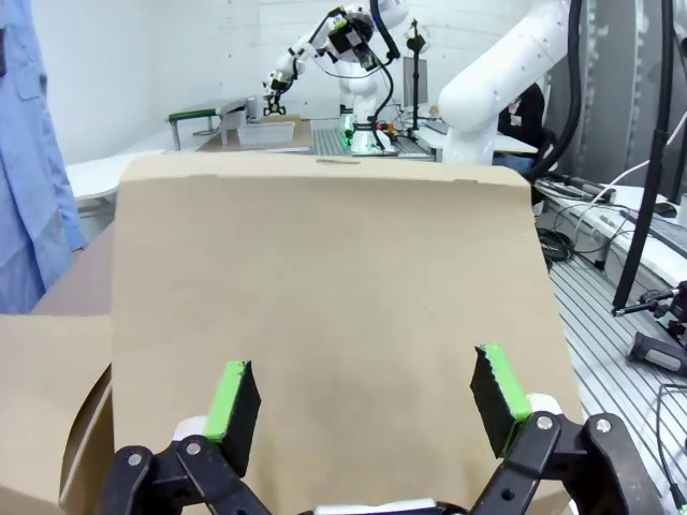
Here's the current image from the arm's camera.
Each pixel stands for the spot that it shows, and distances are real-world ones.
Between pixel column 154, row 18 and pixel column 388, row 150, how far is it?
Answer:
The distance is about 2551 mm.
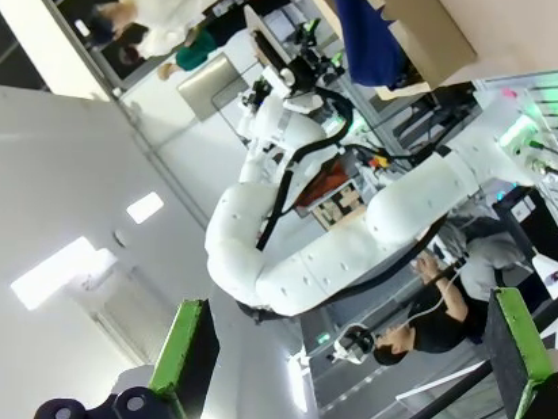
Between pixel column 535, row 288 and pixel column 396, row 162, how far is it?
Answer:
The distance is about 1331 mm.
